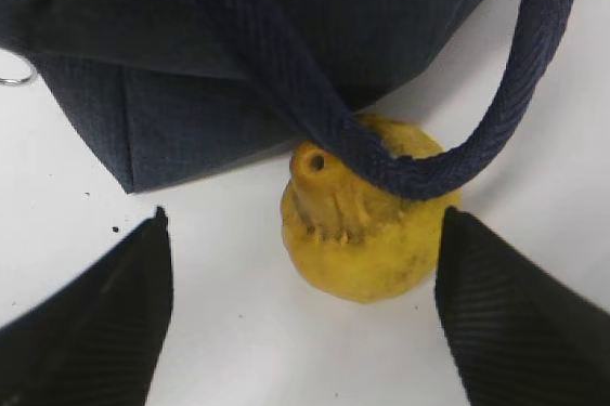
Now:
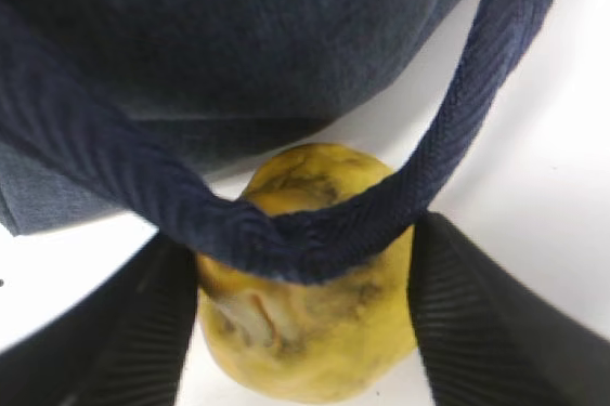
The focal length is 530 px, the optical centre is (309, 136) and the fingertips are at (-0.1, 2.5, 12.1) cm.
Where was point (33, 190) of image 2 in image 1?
[156, 149]
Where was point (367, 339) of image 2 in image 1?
[407, 239]
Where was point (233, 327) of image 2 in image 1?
[313, 228]
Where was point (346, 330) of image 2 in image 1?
[391, 230]
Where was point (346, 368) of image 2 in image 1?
[392, 263]
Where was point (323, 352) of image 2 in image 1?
[376, 246]
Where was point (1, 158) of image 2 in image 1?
[139, 122]
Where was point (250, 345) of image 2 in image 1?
[325, 240]
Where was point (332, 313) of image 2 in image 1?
[381, 212]
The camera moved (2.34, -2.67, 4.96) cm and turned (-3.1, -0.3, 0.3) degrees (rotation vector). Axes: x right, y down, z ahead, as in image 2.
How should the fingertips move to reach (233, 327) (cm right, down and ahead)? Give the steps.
In image 1: (313, 228)
Lens distortion: small
Without the rotation = (313, 228) rotated by (3.1, 0.3, -0.3) degrees = (316, 199)
Disparity in y = 199 − 327 = -128 px
Pixels from centre = 199 − 136 = 63 px
Depth = (focal length × move down − pixels from centre × move ahead) / disparity = (530 × (-2.67) − 63 × 4.96) / (-128) = (-1415.1 − 312.48) / (-128) = -1727.58 / (-128) = 13.5 cm
Right of the camera = (x − centre x) × depth / focal length = (233 − 309) × 13.5 / 530 = -1.9 cm
Down from the camera = (y − centre y) × depth / focal length = (327 − 136) × 13.5 / 530 = 4.9 cm
From the fingertips = (right, down, depth) − fingertips = (-1.9, 4.9, 13.5) − (-0.1, 2.5, 12.1) = (-1.8, 2.4, 1.4) cm
Between the fingers? no
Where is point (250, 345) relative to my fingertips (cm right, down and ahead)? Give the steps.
In image 1: (325, 240)
Lens distortion: small
Without the rotation = (325, 240) rotated by (3.1, 0.3, -0.3) degrees = (328, 210)
Disparity in y = 210 − 345 = -135 px
Pixels from centre = 210 − 136 = 74 px
Depth = (focal length × move down − pixels from centre × move ahead) / disparity = (530 × (-2.67) − 74 × 4.96) / (-135) = (-1415.1 − 367.04) / (-135) = -1782.14 / (-135) = 13.2 cm
Right of the camera = (x − centre x) × depth / focal length = (250 − 309) × 13.2 / 530 = -1.5 cm
Down from the camera = (y − centre y) × depth / focal length = (345 − 136) × 13.2 / 530 = 5.2 cm
From the fingertips = (right, down, depth) − fingertips = (-1.5, 5.2, 13.2) − (-0.1, 2.5, 12.1) = (-1.4, 2.7, 1.1) cm
Between the fingers? no
